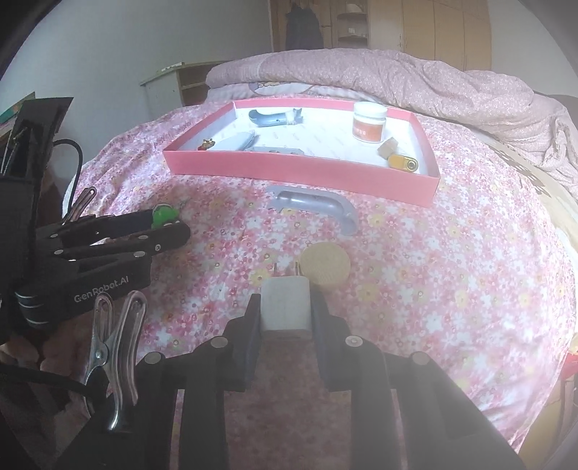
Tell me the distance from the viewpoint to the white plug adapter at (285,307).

103 mm

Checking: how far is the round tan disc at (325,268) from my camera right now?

131 mm

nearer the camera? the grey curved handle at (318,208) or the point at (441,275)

the point at (441,275)

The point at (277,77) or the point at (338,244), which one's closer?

the point at (338,244)

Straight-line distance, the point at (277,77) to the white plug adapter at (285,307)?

859 mm

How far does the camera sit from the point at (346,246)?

149 mm

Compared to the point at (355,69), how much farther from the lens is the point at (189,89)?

570 mm

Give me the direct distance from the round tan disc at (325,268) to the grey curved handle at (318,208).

57 mm

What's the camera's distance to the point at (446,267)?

128 mm

